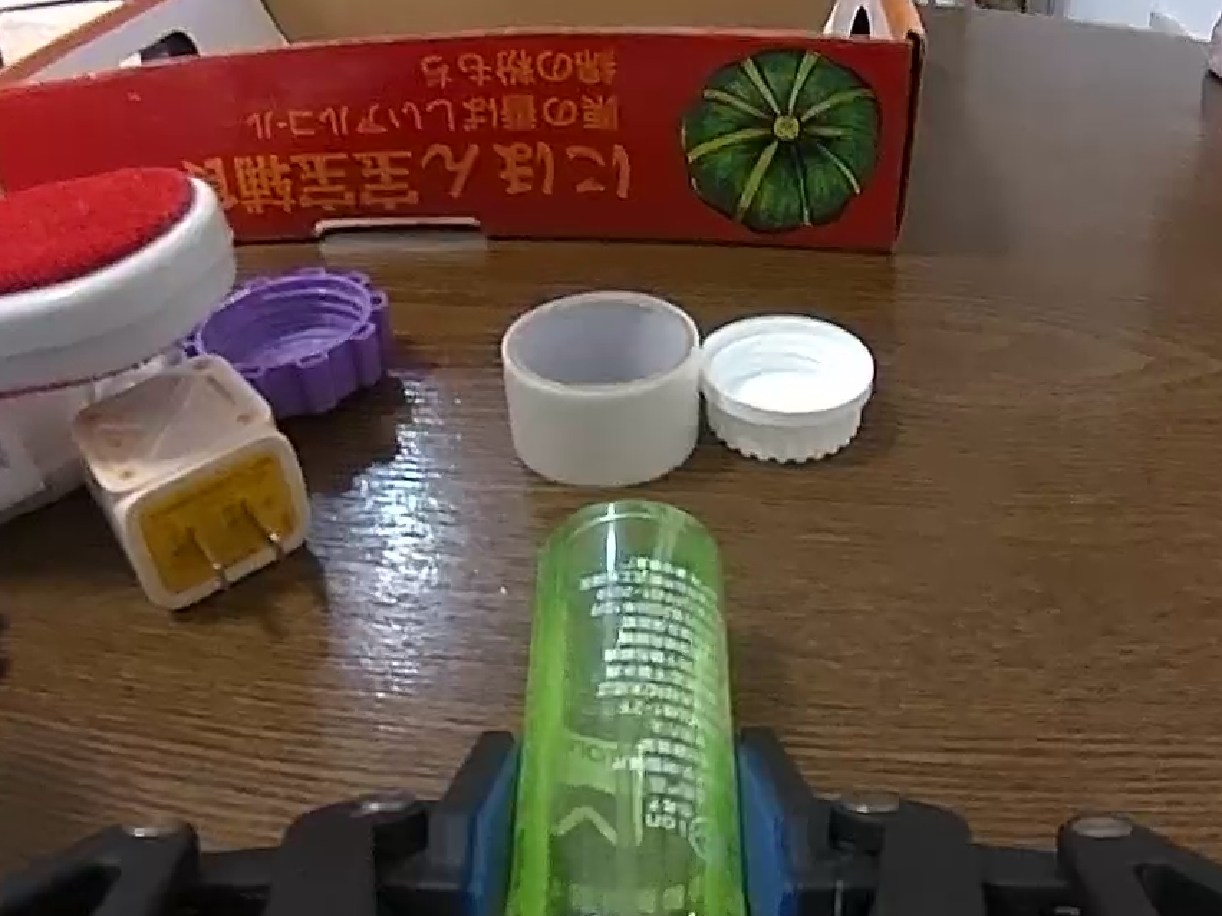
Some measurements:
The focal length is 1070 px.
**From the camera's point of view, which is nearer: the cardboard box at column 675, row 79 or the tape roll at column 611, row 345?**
The tape roll is nearer the lens.

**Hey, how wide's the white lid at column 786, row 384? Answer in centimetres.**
Close to 3.9 cm.

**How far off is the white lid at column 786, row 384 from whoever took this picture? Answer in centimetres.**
It's roughly 24.1 cm from the lens.

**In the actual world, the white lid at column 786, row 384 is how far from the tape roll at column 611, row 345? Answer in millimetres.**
That's roughly 43 mm.

